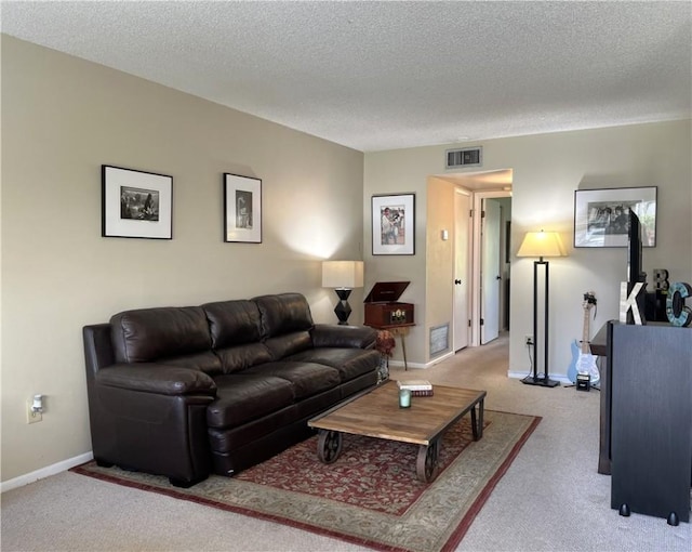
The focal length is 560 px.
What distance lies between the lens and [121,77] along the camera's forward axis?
142 inches

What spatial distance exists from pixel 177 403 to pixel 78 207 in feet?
4.51

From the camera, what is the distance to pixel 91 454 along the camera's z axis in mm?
3467

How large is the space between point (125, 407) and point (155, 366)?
10.8 inches

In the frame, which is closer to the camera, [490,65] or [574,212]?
[490,65]

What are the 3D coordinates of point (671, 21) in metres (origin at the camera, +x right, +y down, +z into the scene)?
(1.68, -1.31, 2.87)

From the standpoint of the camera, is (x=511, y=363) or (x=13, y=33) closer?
(x=13, y=33)

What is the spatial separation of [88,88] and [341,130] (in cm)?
247

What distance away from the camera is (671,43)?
317 centimetres

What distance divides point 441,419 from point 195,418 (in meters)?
1.37

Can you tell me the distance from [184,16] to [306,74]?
1.04 m

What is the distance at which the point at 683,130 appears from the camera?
16.1 ft

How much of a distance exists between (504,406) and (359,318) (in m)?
2.20

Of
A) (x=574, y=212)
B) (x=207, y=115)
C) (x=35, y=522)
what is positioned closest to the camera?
(x=35, y=522)

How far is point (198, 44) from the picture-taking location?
317 cm

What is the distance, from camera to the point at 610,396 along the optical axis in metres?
2.98

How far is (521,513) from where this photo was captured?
2.68m

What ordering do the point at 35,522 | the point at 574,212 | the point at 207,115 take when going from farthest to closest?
1. the point at 574,212
2. the point at 207,115
3. the point at 35,522

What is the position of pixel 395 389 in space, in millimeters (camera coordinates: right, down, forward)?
(340, 781, 3861)

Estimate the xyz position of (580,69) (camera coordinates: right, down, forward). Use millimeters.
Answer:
(1511, -1329, 3607)

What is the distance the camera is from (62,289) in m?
3.28

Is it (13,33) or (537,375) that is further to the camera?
(537,375)

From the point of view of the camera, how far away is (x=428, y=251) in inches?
245
